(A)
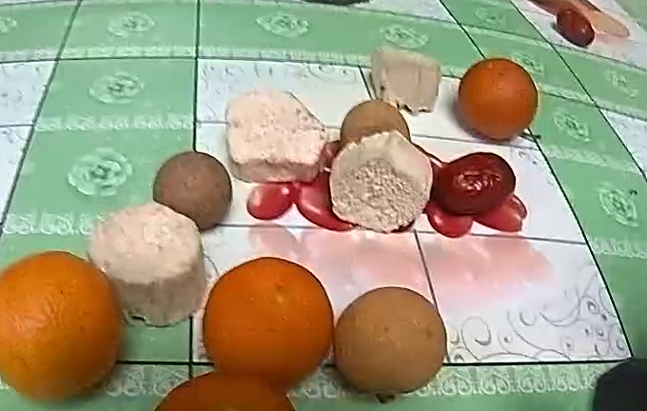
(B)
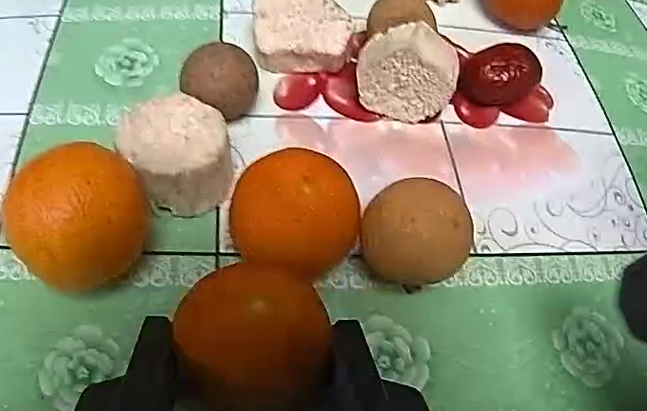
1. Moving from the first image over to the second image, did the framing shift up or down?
down
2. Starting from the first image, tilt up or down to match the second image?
down
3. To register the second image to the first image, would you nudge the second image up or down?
down
